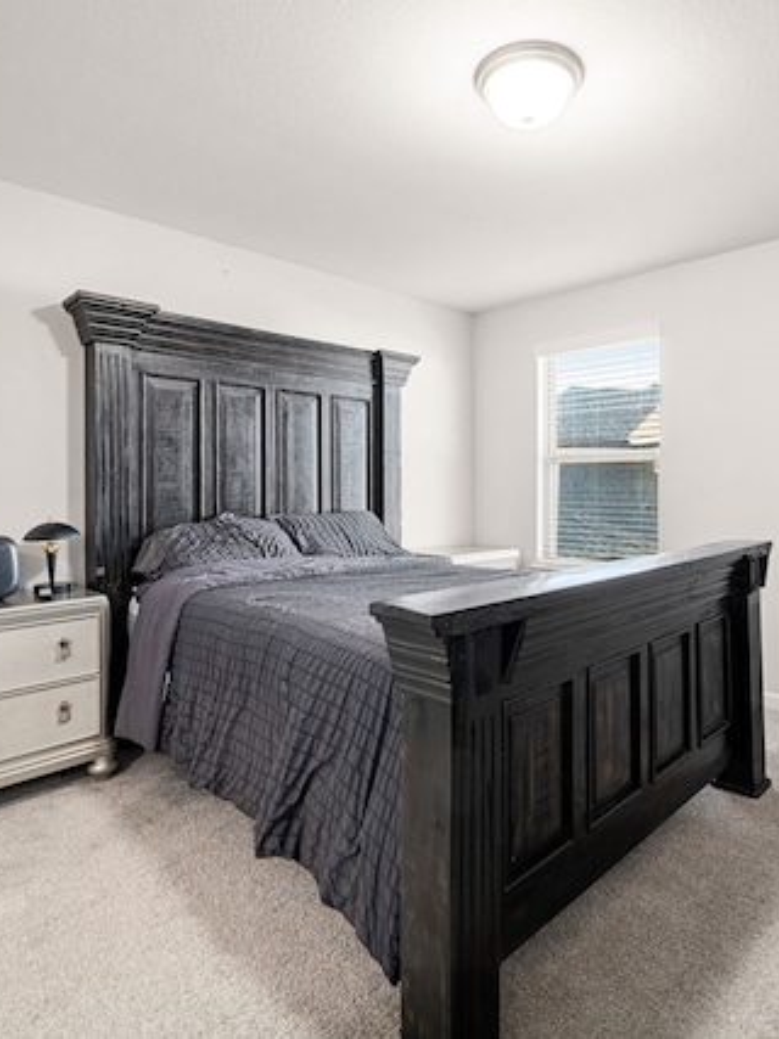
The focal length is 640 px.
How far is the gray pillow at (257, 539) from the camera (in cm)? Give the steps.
Edges: (213, 520), (301, 554)
True size ~ 45.2 cm
Apparent size = sqrt((301 - 213)**2 + (554 - 520)**2) = 94 px
Depth = focal length * true size / apparent size = 640 * 45.2 / 94 = 307.7 cm
